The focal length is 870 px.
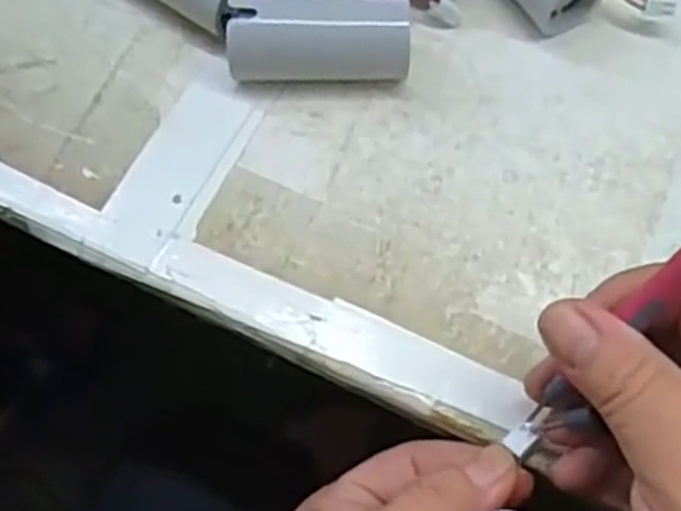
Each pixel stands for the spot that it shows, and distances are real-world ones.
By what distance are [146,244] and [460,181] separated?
127mm

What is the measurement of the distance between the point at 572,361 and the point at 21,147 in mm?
235

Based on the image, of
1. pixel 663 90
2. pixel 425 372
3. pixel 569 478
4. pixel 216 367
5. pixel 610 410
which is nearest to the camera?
pixel 610 410

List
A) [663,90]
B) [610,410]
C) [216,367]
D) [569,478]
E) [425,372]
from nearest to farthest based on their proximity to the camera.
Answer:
[610,410], [569,478], [425,372], [663,90], [216,367]

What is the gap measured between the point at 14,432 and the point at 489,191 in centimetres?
90.5

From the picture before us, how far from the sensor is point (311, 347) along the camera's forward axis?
32.2 centimetres

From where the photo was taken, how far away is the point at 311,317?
32.6 centimetres

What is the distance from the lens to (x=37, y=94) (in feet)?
1.206

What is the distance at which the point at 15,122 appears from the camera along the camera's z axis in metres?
0.363

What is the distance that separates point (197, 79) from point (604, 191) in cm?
17.7

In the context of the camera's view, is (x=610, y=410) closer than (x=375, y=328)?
Yes

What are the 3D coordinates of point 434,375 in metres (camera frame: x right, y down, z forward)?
(0.035, 0.044, 0.316)

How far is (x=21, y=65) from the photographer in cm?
37.3

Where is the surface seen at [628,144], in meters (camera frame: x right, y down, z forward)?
(0.120, -0.046, 0.355)

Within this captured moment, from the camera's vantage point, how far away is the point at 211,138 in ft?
1.169

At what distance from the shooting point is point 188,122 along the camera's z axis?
362 mm

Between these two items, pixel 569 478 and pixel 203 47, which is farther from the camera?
pixel 203 47

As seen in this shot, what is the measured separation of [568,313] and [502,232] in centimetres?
8.9

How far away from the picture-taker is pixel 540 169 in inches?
13.83

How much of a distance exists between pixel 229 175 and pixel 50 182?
0.071 m

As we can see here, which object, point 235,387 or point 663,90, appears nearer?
point 663,90

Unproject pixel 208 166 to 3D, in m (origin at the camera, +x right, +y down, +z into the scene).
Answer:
(-0.053, -0.036, 0.352)

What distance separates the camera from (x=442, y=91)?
1.204 feet
